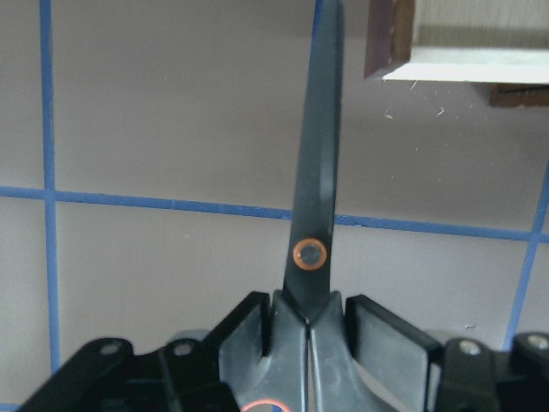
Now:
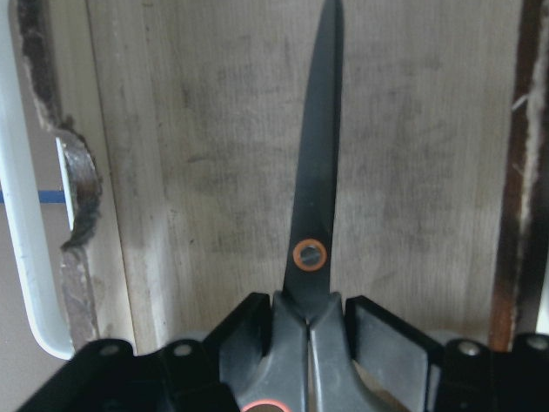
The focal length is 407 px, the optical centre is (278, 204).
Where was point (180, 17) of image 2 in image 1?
out of view
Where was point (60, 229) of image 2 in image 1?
out of view
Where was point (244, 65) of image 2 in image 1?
out of view
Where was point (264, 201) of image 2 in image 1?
out of view
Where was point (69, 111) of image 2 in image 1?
out of view
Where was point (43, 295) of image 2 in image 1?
out of view
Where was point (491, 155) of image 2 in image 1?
out of view
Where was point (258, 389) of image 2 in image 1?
moved
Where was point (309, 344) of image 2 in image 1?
moved
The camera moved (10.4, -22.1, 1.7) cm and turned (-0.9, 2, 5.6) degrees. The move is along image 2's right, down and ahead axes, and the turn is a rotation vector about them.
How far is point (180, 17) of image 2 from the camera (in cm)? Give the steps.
In image 1: out of view, so can't triangulate
Depth by eye ≈ 18.5 cm
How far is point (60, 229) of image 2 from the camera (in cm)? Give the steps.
In image 1: out of view, so can't triangulate
Depth by eye ≈ 32.2 cm
